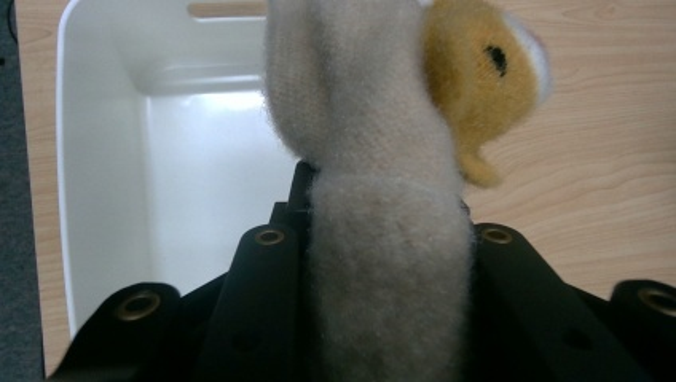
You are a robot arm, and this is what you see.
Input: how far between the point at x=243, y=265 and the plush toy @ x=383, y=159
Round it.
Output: approximately 0.04 metres
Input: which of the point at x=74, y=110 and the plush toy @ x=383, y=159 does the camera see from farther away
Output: the point at x=74, y=110
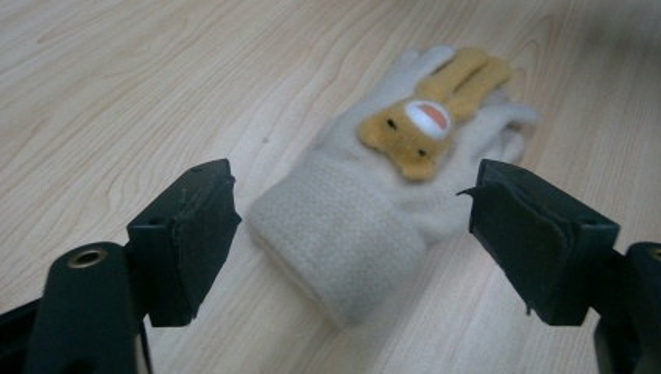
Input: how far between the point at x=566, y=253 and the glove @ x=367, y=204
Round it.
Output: approximately 0.09 metres
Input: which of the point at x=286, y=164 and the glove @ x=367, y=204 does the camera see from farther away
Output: the point at x=286, y=164
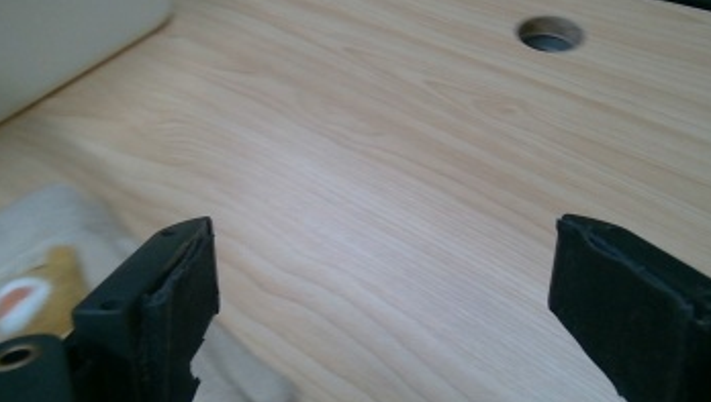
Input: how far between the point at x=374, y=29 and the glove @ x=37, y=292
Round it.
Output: approximately 0.30 metres
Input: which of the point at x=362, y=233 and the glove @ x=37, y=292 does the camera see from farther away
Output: the point at x=362, y=233
